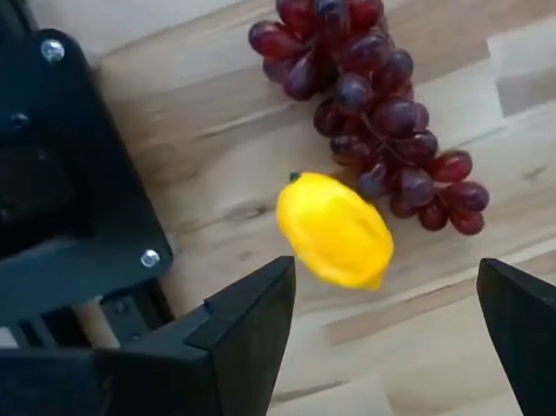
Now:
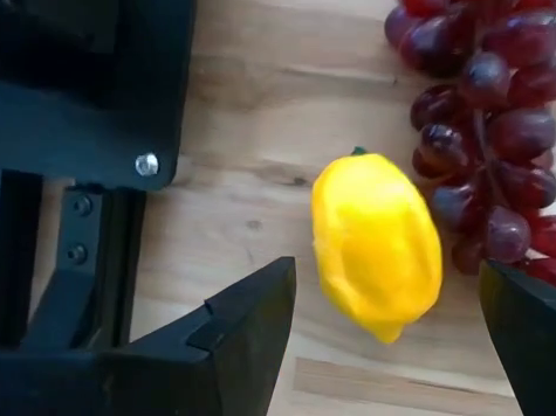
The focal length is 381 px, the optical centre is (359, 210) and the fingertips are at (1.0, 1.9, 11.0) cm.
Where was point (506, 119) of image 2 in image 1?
[382, 112]
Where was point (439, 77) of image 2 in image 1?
[323, 92]
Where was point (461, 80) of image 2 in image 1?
[339, 99]
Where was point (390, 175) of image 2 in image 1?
[322, 185]
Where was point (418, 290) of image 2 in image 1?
[378, 249]
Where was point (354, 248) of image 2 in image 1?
[325, 246]
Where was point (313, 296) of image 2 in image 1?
[313, 285]
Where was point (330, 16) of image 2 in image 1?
[214, 80]
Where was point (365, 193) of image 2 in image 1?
[314, 207]
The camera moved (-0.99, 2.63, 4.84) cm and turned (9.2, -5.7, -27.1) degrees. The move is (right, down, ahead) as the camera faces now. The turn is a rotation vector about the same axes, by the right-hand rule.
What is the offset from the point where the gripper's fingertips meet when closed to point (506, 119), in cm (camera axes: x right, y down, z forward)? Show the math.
Same point in image 1: (382, 112)
Lens distortion: small
Corrected for the turn = (382, 112) rotated by (-9.2, 5.7, 27.1) degrees = (446, 202)
Shift in y = 202 - 119 = 83 px
Pixels from centre = 202 - 210 = -8 px
Depth = (focal length × move down - pixels from centre × move ahead) / shift = (381 × 2.63 - (-8) × 4.84) / 83 = (1002.03 - (-38.72)) / 83 = 1040.75 / 83 = 12.5 cm
Right of the camera = (x - centre x) × depth / focal length = (506 - 359) × 12.5 / 381 = 4.8 cm
Down from the camera = (y - centre y) × depth / focal length = (119 - 210) × 12.5 / 381 = -3.0 cm
From the fingertips = (right, down, depth) - fingertips = (4.8, -3.0, 12.5) - (1.0, 1.9, 11.0) = (3.8, -4.9, 1.5) cm
Would the fingertips close on that exact spot? no
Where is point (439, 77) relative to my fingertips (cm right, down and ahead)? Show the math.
Same point in image 1: (323, 92)
Lens distortion: small
Corrected for the turn = (323, 92) rotated by (-9.2, 5.7, 27.1) degrees = (402, 160)
Shift in y = 160 - 77 = 83 px
Pixels from centre = 160 - 210 = -50 px
Depth = (focal length × move down - pixels from centre × move ahead) / shift = (381 × 2.63 - (-50) × 4.84) / 83 = (1002.03 - (-242)) / 83 = 1244.03 / 83 = 15.0 cm
Right of the camera = (x - centre x) × depth / focal length = (439 - 359) × 15.0 / 381 = 3.1 cm
Down from the camera = (y - centre y) × depth / focal length = (77 - 210) × 15.0 / 381 = -5.2 cm
From the fingertips = (right, down, depth) - fingertips = (3.1, -5.2, 15.0) - (1.0, 1.9, 11.0) = (2.1, -7.1, 4.0) cm
Would the fingertips close on that exact spot? no
